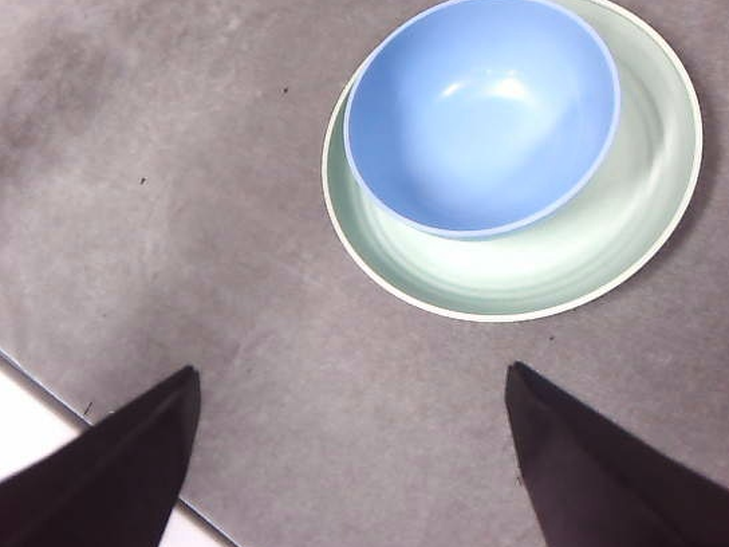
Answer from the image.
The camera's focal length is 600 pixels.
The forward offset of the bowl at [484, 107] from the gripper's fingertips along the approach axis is 10.7 inches.
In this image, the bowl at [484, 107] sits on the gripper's right.
